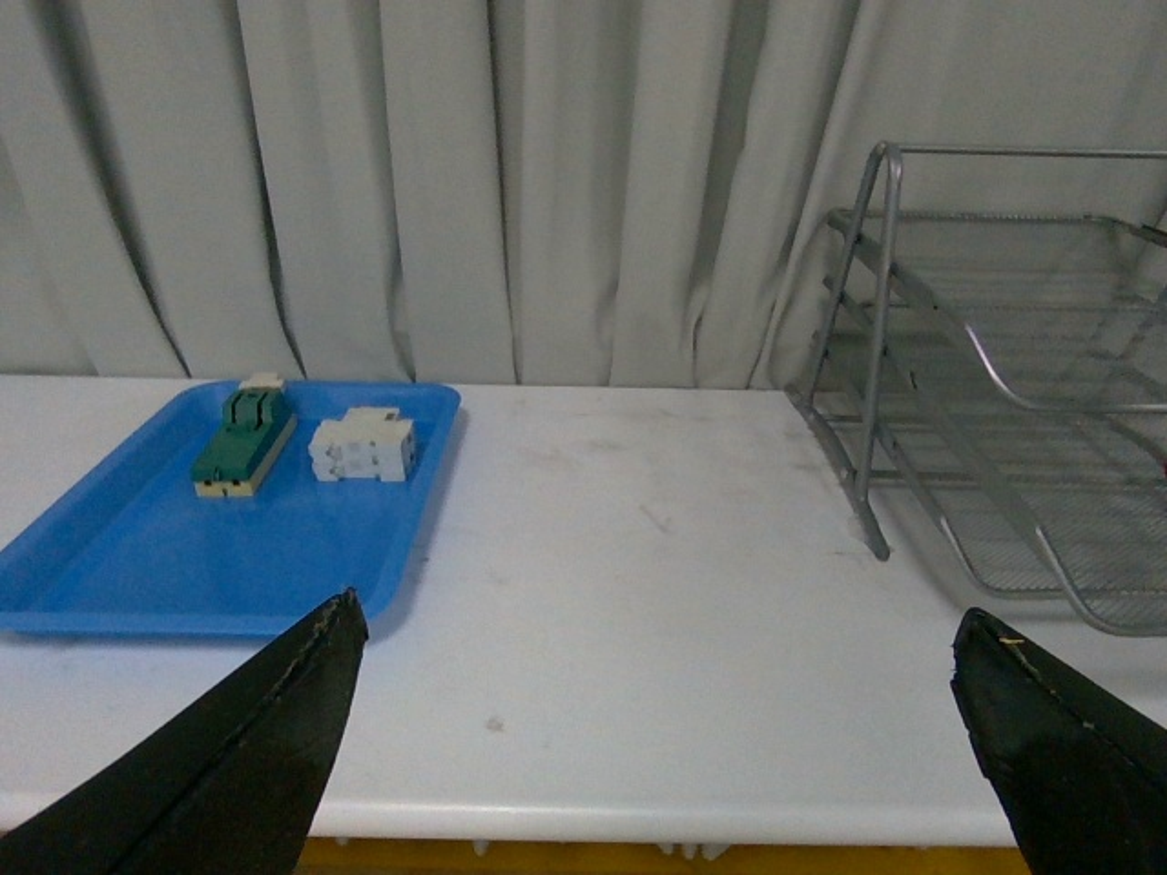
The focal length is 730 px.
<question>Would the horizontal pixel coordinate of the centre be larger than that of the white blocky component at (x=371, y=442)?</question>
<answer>Yes.</answer>
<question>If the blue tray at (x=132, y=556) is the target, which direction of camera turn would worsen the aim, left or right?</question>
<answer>Right.</answer>
